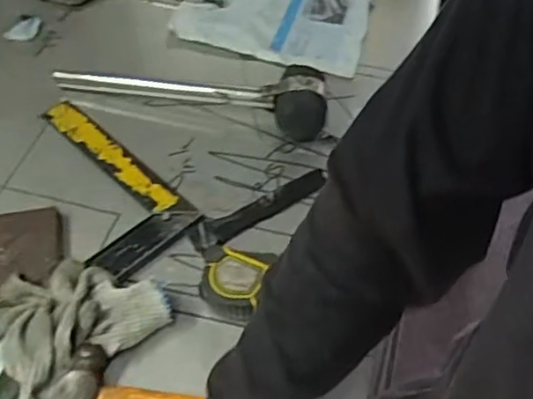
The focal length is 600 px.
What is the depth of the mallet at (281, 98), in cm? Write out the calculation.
Opposite edges: (57, 85), (326, 87)
Real size ≈ 32.8 cm
Size in the image = √((326 - 57)² + (87 - 85)²) = 269 px
Depth = focal length · real size / size in the image = 600 · 32.8 / 269 = 73.2 cm
